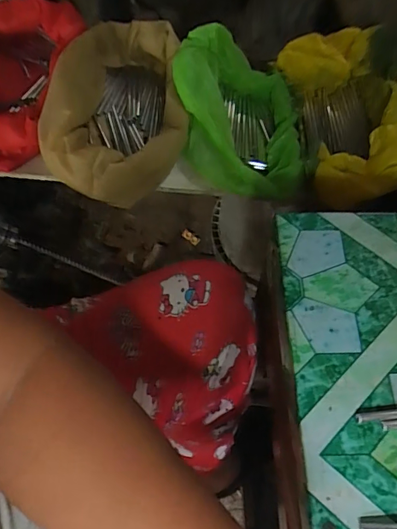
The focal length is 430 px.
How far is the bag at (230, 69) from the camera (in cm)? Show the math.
Opposite edges: (218, 23), (242, 195)
Physical size ≈ 23.8 cm
Size in the image = √((242 − 218)² + (195 − 23)²) = 174 px
Depth = focal length × physical size ÷ size in the image = 430 × 23.8 ÷ 174 = 58.8 cm
